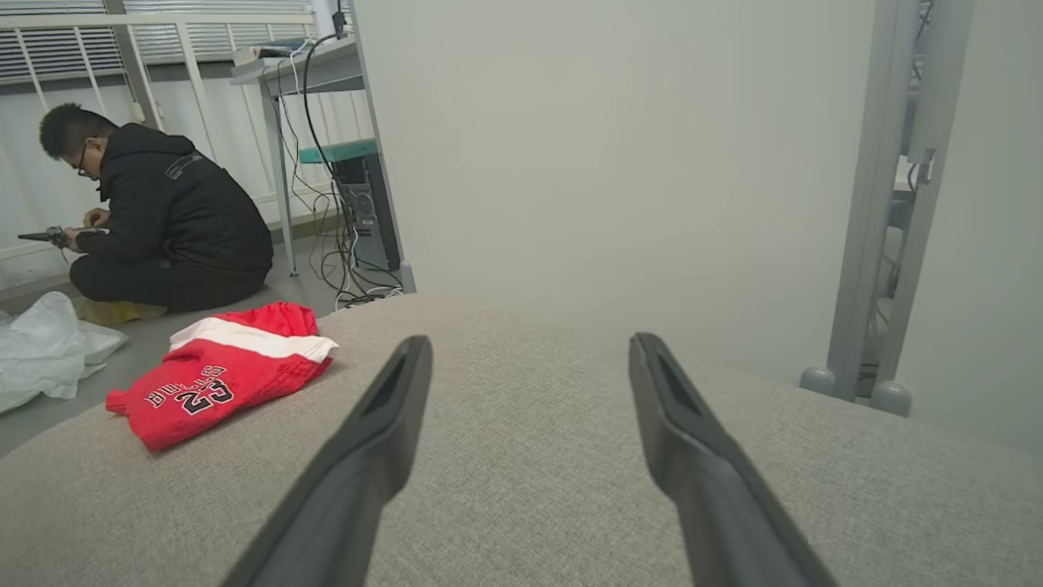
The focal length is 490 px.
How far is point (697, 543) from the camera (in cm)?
7.0
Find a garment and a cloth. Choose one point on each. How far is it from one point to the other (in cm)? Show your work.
Garment: pixel (178, 285), depth ≈ 172.2 cm
Cloth: pixel (187, 219), depth ≈ 168.6 cm
Difference across the image ≈ 23.7 cm
Depth difference = 172.2 − 168.6 = 3.6 cm
Distance = √(difference across the image² + depth difference²) = √(23.7² + 3.6²) = 24.0 cm
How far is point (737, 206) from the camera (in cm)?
60.4
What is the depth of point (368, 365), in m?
0.433
